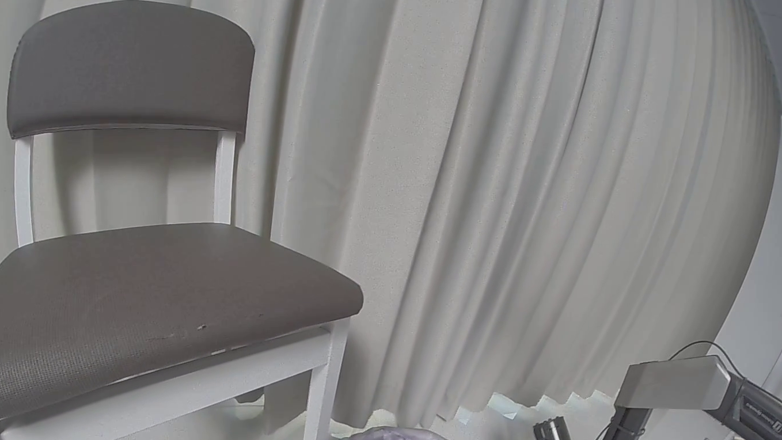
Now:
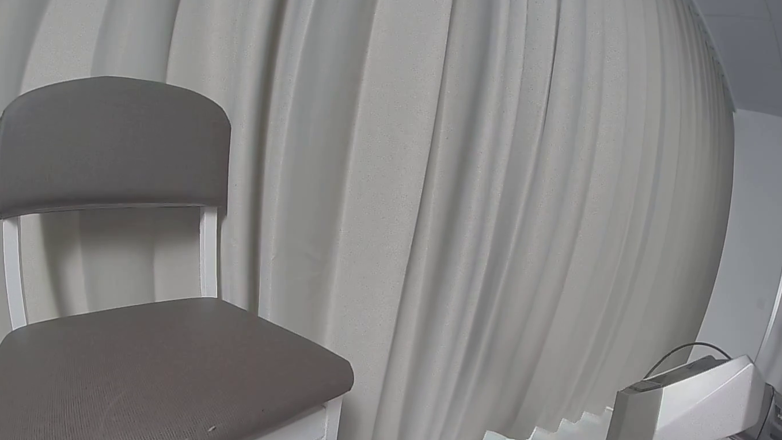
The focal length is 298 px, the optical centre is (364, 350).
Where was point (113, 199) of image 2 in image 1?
[128, 117]
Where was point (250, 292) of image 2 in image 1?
[263, 222]
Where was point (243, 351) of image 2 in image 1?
[248, 265]
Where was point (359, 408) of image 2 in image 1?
[367, 349]
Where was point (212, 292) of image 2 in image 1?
[225, 218]
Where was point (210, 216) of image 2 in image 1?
[228, 141]
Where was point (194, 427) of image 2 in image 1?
[184, 323]
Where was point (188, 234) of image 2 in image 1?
[203, 159]
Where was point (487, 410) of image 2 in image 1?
[497, 369]
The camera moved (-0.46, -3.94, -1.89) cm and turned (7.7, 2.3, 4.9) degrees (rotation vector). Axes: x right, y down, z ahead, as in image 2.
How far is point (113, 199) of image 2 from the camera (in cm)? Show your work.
In image 1: (128, 117)
Lens distortion: too large to triangulate
Depth ≈ 33.0 cm
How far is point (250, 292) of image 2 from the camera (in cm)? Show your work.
In image 1: (263, 222)
Lens distortion: too large to triangulate
Depth ≈ 49.4 cm
